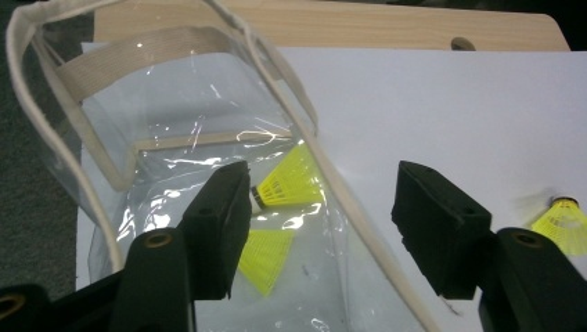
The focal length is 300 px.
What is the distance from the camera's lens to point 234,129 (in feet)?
1.12

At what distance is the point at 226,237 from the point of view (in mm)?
73

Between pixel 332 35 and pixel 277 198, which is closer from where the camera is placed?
pixel 277 198

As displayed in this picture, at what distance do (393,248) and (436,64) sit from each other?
0.28m

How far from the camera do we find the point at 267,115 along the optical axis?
1.163 ft

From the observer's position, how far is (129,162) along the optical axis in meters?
0.26

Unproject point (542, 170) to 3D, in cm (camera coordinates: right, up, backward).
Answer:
(36.0, -0.7, -43.3)

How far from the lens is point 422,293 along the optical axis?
337 millimetres

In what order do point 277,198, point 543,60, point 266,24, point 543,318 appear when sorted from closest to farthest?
point 543,318
point 277,198
point 266,24
point 543,60

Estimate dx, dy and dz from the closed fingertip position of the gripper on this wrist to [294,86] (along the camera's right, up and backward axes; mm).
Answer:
(-9, 71, -127)

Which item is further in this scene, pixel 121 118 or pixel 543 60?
pixel 543 60

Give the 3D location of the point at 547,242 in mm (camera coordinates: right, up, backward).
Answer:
(54, -16, -64)

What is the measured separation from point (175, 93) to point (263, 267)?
0.704 ft

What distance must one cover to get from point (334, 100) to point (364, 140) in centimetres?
6.5

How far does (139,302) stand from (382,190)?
0.34 meters

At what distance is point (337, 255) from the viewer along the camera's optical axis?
0.33m

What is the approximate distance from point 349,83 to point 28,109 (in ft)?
1.11

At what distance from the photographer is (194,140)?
0.33 metres

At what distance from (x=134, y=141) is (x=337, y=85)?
0.25 m

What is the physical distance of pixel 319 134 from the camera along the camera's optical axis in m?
0.37

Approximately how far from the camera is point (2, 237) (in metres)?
0.85

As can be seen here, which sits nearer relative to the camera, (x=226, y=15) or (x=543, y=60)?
(x=226, y=15)

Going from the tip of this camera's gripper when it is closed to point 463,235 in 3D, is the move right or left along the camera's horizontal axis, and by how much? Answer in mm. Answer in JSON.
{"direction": "right", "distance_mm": 30}

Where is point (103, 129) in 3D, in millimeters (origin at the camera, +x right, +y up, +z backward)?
(-140, 27, -219)

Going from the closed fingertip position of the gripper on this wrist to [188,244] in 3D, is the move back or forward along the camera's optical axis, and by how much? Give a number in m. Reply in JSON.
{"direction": "back", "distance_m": 0.043}

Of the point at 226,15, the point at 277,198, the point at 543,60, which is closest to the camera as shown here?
the point at 226,15

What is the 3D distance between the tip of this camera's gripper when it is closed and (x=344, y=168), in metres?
0.25
